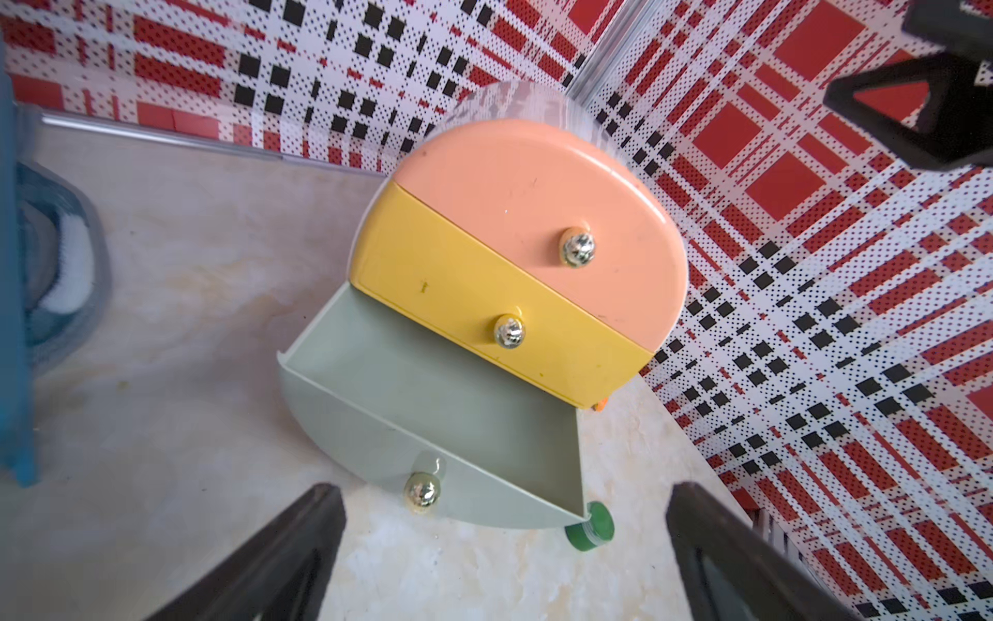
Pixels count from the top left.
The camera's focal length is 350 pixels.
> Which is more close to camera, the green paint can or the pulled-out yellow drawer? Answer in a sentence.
The pulled-out yellow drawer is in front.
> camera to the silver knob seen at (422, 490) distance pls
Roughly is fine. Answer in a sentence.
That's 9 in.
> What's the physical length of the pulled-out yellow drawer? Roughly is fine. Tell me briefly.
Looks like 9 in.
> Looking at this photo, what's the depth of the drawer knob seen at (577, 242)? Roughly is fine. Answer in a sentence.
The depth is 8 in.
